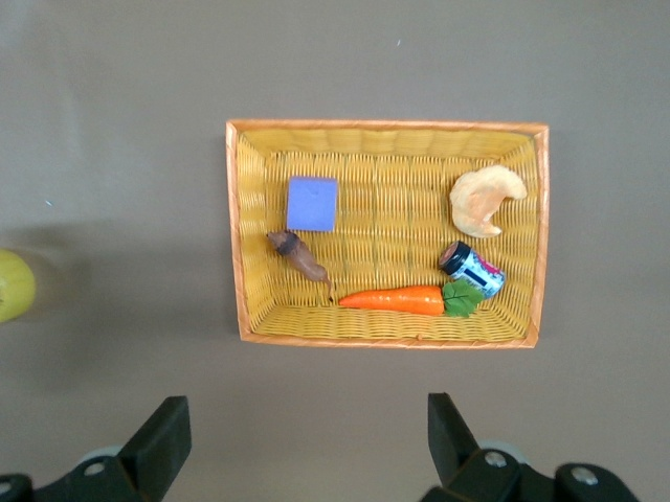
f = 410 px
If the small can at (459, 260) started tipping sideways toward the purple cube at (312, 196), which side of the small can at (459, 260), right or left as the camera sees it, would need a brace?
left
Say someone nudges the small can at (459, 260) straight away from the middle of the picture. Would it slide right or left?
right
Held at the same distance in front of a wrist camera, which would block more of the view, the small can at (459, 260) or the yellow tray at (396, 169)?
the yellow tray
